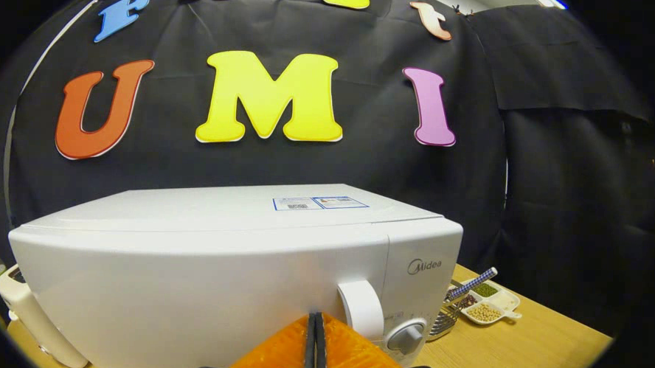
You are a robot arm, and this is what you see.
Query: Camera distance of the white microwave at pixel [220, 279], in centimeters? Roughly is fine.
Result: Estimated at 11 centimeters.
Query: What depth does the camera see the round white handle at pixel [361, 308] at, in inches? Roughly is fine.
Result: I'd say 4 inches.
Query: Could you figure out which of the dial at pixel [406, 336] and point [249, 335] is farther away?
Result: That would be the dial at pixel [406, 336].
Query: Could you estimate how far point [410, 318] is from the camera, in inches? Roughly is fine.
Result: I'd estimate 6 inches.
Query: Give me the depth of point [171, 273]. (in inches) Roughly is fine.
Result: Around 4 inches.
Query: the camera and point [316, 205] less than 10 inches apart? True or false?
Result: True
